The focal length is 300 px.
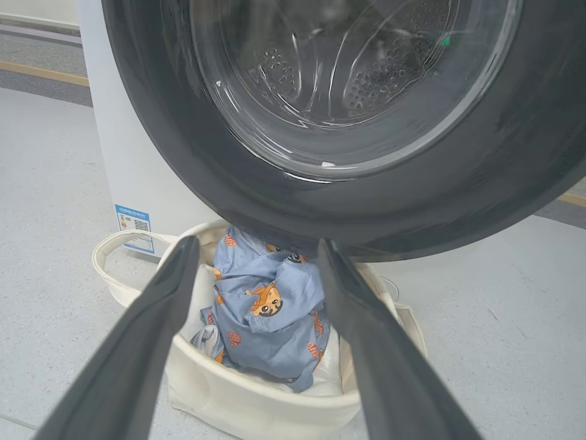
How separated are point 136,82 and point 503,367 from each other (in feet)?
2.70

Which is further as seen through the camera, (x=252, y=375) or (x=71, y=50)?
(x=71, y=50)

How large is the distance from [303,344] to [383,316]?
369 millimetres

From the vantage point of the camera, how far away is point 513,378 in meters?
0.62

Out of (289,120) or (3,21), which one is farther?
(3,21)

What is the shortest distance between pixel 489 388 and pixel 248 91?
2.254 feet

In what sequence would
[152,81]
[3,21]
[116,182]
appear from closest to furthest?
1. [152,81]
2. [116,182]
3. [3,21]

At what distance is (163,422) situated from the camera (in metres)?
0.44

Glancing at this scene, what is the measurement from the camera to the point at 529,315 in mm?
757

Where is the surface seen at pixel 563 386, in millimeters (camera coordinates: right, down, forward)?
(552, 340, 635)

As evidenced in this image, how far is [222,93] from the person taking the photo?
400 millimetres

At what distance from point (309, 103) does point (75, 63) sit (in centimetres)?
133.4

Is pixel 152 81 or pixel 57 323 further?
pixel 57 323

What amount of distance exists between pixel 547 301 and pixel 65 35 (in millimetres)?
1947

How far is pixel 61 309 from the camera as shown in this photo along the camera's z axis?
0.53m

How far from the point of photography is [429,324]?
0.68 metres

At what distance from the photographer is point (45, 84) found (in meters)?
1.23

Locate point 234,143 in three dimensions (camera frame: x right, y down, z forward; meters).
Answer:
(-0.082, -0.107, 0.415)

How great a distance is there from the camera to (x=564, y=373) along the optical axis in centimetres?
65.6

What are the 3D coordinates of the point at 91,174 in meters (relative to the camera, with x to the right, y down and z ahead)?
(-0.609, -0.137, 0.860)

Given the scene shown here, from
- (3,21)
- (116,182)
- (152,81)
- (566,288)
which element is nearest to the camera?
(152,81)

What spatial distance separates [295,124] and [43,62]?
1.47 m

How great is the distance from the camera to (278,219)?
41.1cm
